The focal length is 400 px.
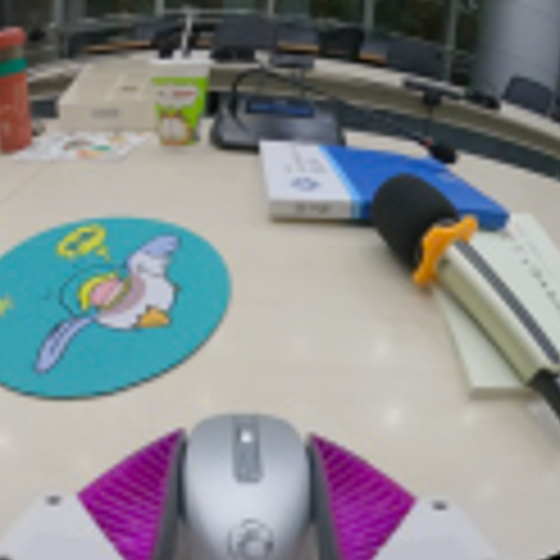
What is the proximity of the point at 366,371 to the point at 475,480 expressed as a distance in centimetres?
10.3

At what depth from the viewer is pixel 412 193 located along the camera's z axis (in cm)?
32.5

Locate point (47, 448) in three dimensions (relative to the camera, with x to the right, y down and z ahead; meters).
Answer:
(-0.125, 0.092, 0.176)

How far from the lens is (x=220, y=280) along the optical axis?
1.011 feet

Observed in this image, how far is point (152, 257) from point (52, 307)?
96mm

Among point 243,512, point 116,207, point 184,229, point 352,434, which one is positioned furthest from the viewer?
point 116,207

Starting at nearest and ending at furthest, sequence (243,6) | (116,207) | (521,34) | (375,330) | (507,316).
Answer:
(507,316) → (375,330) → (116,207) → (521,34) → (243,6)

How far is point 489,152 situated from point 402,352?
135.89 inches

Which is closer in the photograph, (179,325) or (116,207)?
(179,325)

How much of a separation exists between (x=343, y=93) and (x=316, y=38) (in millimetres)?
3110

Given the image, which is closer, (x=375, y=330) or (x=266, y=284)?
(x=375, y=330)

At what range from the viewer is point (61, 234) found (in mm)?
340

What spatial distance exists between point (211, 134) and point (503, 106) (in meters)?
2.079

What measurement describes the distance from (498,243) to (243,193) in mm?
300

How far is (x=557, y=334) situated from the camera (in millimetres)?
284

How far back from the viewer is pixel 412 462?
0.654 ft

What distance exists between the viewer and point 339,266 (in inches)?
13.74

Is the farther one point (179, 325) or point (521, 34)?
point (521, 34)

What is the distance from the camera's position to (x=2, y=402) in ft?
0.629

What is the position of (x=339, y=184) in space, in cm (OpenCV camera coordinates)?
(6.6, -10.5, 42.6)

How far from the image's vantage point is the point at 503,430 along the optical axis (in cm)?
21.9

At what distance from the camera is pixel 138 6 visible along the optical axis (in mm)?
3923

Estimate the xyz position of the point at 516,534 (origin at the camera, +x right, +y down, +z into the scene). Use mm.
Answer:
(139, 141, 157)
